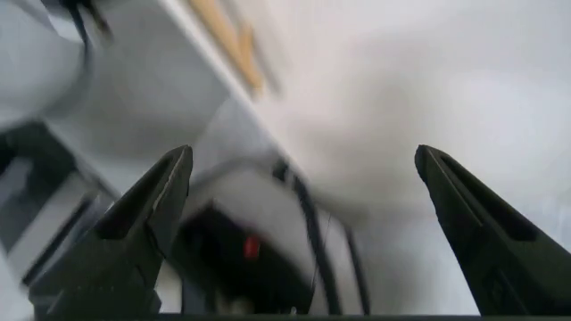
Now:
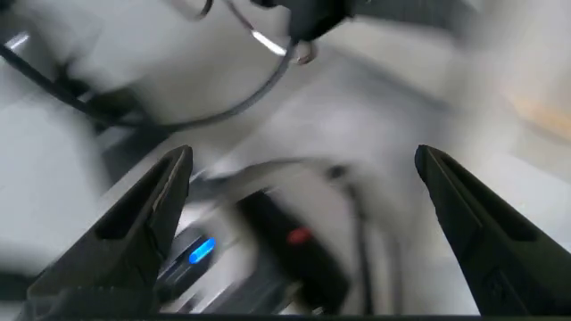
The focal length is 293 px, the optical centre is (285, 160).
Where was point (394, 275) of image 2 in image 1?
[353, 270]
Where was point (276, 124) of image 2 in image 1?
[217, 125]
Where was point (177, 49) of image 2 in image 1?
[64, 79]
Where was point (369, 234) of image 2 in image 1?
[324, 230]
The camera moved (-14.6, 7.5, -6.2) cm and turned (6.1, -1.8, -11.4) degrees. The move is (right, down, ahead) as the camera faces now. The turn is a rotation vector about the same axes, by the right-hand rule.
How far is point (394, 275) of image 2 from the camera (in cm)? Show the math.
In image 1: (353, 270)
Lens distortion: small
Without the rotation = (353, 270) rotated by (-6.1, 1.8, 11.4) degrees = (339, 321)
Parallax in x = 339 - 394 = -55 px
Pixels from centre = 339 - 285 = 54 px
Depth = (focal length * move right - pixels from centre * move ahead) / parallax = (293 * (-14.6) - 54 * (-6.2)) / (-55) = (-4277.8 - (-334.8)) / (-55) = -3943 / (-55) = 71.7 cm
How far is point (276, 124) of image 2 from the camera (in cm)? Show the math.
In image 1: (217, 125)
Lens distortion: small
Without the rotation = (217, 125) rotated by (-6.1, 1.8, 11.4) degrees = (232, 145)
Parallax in x = 232 - 276 = -44 px
Pixels from centre = 232 - 285 = -53 px
Depth = (focal length * move right - pixels from centre * move ahead) / parallax = (293 * (-14.6) - (-53) * (-6.2)) / (-44) = (-4277.8 - 328.6) / (-44) = -4606.4 / (-44) = 104.7 cm
